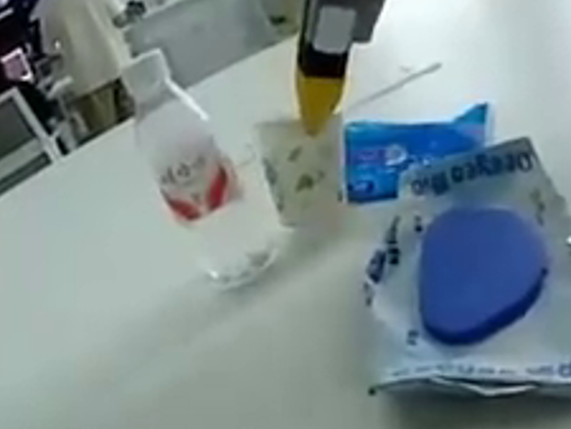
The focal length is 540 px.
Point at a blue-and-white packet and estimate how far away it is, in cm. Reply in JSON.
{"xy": [544, 351], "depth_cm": 24.0}
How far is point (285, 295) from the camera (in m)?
0.36
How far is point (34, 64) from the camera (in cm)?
304.2
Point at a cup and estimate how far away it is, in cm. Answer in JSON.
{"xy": [303, 166], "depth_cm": 37.5}
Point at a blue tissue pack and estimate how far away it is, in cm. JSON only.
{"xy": [381, 148], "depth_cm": 45.0}
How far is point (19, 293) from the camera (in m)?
0.53
